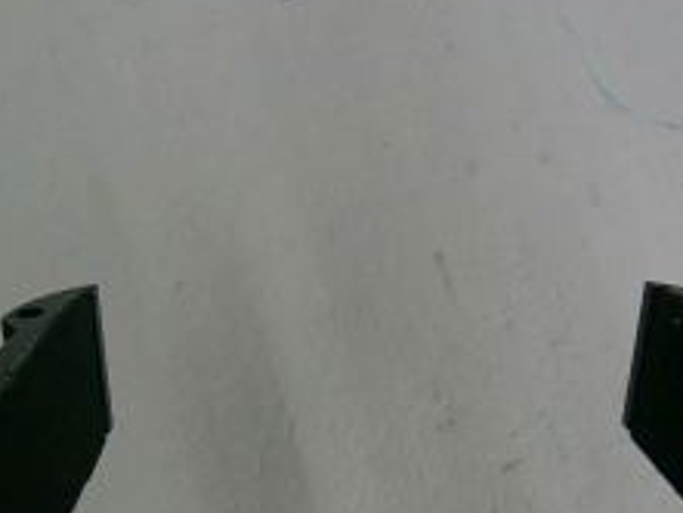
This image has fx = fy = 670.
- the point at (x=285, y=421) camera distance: 0.172 metres
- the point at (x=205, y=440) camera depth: 0.168 metres
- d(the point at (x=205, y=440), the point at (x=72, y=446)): 0.084 metres
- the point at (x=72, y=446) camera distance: 0.087 metres
